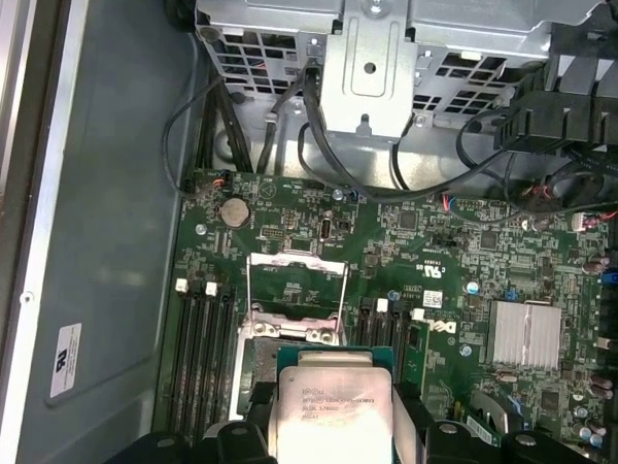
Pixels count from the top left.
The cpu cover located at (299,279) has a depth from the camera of 0.288 m.
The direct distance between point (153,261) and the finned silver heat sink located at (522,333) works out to 0.248 m.
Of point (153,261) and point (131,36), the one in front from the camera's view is point (131,36).
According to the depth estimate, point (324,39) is 0.226 m from the camera.
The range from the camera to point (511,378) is 0.276 m.
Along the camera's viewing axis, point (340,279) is 0.287 m out.
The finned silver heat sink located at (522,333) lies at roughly 0.269 m from the camera.
